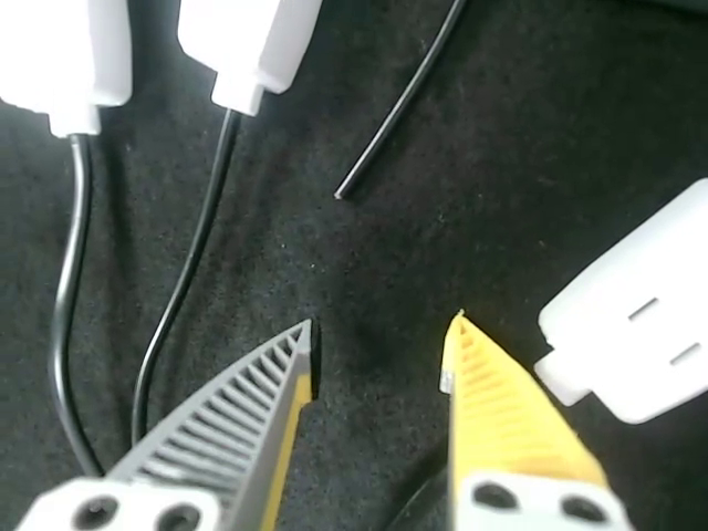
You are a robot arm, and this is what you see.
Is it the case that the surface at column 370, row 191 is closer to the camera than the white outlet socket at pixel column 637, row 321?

no

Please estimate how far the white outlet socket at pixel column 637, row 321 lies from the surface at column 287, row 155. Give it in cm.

Close to 9.0 centimetres.

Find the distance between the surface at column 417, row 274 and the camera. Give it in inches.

5.1 inches, roughly.

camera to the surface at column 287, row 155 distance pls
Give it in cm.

13.2 centimetres from the camera.

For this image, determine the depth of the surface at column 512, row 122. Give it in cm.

It's roughly 12.0 centimetres from the lens.

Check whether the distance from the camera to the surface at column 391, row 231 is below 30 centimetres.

yes

